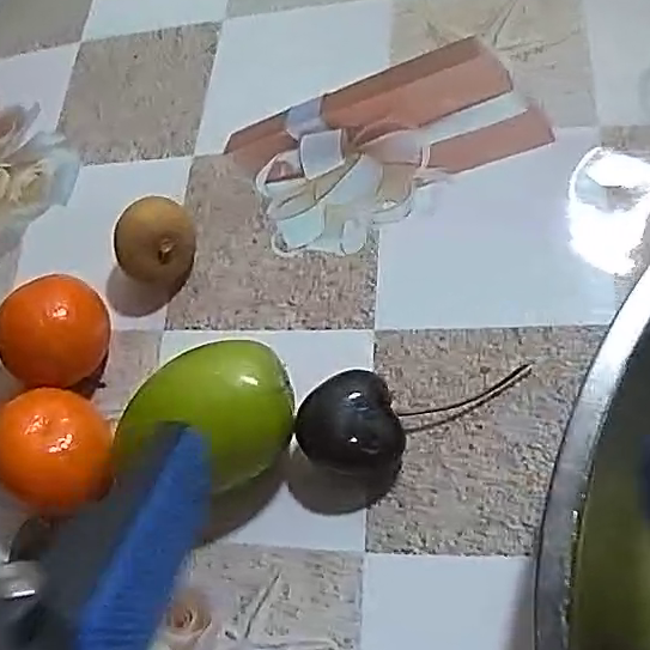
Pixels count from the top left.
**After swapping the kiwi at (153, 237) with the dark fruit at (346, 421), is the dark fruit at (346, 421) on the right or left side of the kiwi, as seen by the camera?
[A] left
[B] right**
A

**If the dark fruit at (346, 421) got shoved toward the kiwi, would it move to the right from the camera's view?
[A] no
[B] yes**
A

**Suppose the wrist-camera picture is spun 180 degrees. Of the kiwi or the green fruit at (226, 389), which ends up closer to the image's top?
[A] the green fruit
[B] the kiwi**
A

